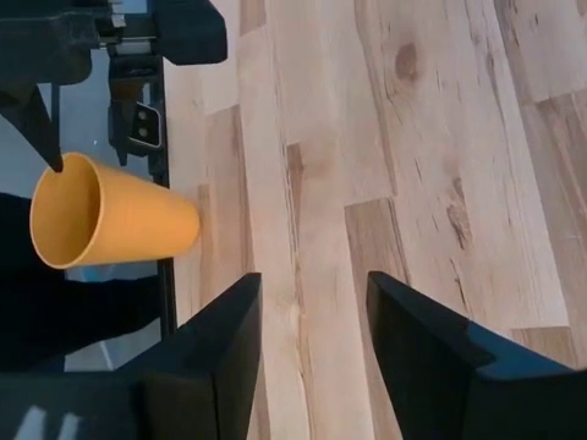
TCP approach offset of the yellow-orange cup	16cm
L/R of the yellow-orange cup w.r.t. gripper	left
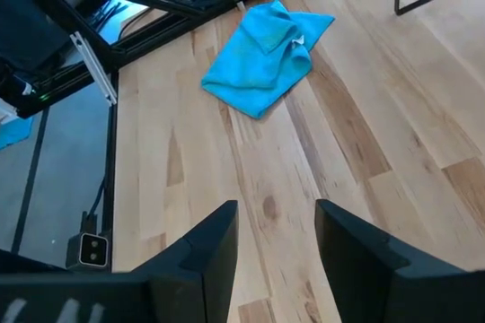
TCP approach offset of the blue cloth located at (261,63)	42cm
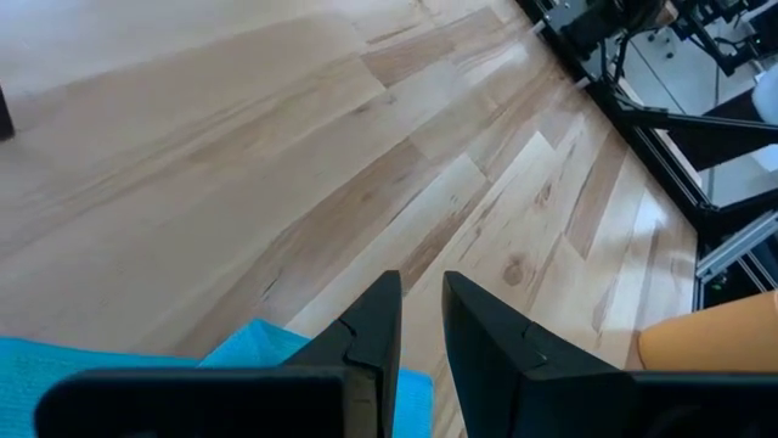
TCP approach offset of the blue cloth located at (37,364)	4cm
